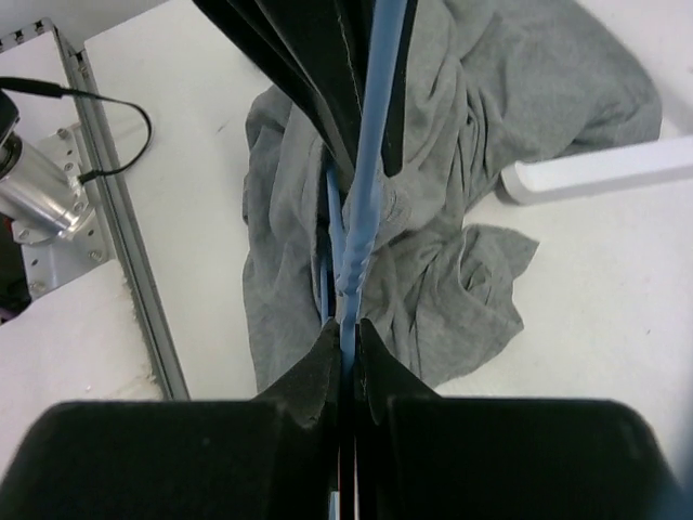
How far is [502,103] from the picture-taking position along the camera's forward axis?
0.390m

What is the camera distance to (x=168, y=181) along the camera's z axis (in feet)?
1.426

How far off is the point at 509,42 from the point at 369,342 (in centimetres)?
41.5

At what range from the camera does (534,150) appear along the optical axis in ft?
1.165

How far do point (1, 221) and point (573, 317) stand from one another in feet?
1.783

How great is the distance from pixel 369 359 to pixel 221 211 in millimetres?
339

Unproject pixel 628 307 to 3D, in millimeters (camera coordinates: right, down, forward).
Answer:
(206, 33, 314)

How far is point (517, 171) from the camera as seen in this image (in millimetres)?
345

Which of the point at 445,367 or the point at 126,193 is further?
the point at 126,193

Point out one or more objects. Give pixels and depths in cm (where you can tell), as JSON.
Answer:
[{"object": "t-shirt", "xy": [466, 238], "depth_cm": 33.1}, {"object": "hanger", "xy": [371, 141]}]

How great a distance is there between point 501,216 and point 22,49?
642 mm

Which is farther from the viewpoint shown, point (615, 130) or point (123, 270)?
point (123, 270)

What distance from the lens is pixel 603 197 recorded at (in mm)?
353

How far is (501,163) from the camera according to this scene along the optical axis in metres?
0.360

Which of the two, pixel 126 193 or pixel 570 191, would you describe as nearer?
pixel 570 191

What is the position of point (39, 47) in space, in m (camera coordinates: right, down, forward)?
(-0.408, -0.282, 0.551)

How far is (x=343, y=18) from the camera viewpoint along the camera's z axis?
8.9 centimetres

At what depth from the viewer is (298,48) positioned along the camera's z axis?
0.092 metres
